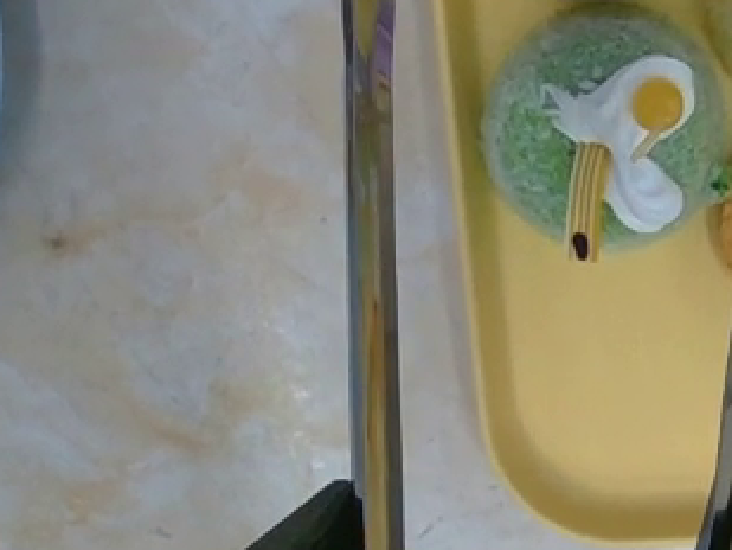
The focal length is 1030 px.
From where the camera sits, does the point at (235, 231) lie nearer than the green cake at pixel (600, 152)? no
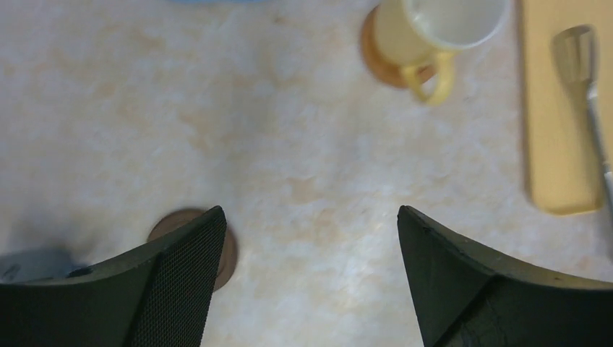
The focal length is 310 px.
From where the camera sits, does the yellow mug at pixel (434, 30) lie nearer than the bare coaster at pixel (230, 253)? yes
